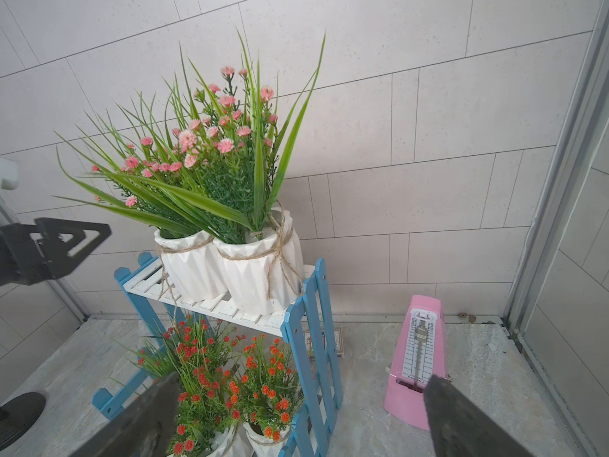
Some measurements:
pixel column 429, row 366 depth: 366 millimeters
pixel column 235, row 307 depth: 290 millimeters
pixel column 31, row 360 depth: 701 millimeters
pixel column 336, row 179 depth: 486 millimeters
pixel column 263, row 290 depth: 267 millimeters
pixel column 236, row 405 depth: 320 millimeters
